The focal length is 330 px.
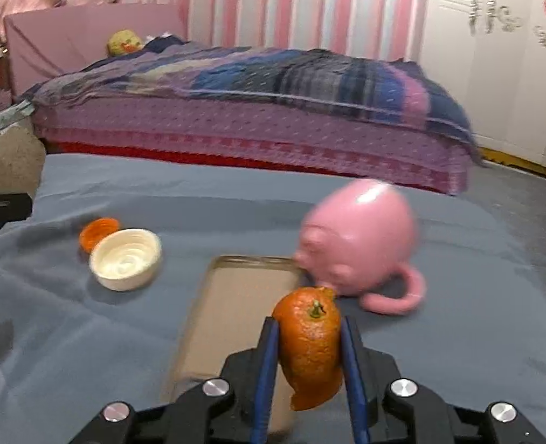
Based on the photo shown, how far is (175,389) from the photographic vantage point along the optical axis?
6.62 inches

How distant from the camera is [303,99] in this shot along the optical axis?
103.7cm

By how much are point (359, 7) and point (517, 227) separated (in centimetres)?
223.1

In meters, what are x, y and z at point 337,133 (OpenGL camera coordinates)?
(0.207, 0.294, -1.056)

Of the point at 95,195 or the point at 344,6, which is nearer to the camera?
the point at 95,195

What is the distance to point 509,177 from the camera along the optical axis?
1865 mm

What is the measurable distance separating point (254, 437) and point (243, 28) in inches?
129.33

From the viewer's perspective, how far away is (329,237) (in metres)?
0.216

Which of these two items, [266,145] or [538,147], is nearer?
[266,145]

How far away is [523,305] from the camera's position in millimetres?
219

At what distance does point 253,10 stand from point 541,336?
3223 mm

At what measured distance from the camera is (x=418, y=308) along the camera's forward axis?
0.740ft

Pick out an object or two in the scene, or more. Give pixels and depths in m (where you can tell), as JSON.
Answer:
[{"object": "tan phone case", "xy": [236, 310], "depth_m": 0.225}, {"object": "cream lid", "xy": [125, 258], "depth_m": 0.257}, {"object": "squashed orange peel", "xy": [309, 350], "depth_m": 0.103}, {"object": "cardboard tube", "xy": [7, 162]}, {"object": "orange cap", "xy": [98, 232], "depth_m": 0.282}]

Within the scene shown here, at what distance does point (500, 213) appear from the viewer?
1.422 m

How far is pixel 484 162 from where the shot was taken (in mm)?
2037

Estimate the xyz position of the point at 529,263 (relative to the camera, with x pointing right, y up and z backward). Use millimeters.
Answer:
(262, -40, -265)

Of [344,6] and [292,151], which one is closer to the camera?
[292,151]

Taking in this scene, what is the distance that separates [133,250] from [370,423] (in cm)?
24.6
